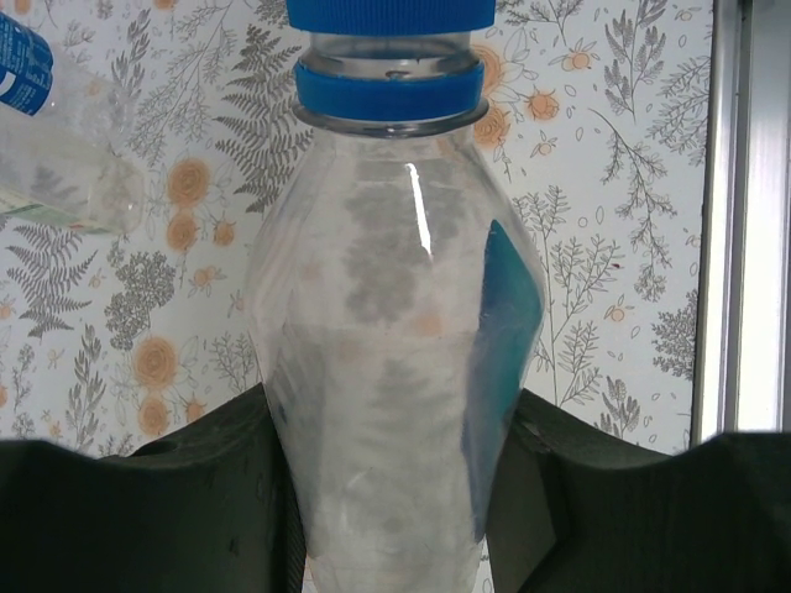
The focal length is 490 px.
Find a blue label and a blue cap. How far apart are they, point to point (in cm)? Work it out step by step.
Blue label: pixel (26, 56), depth ≈ 32.5 cm
Blue cap: pixel (305, 19), depth ≈ 6.3 cm
Offset in the image plane ≈ 26.7 cm
Depth offset = 32.5 - 6.3 = 26.2 cm
Distance = √(offset in the image plane² + depth offset²) = √(26.7² + 26.2²) = 37.4 cm
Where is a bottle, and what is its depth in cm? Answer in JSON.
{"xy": [393, 290], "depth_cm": 7.4}
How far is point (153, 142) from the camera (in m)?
0.404
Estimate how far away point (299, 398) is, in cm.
8.4
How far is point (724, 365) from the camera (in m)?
0.283
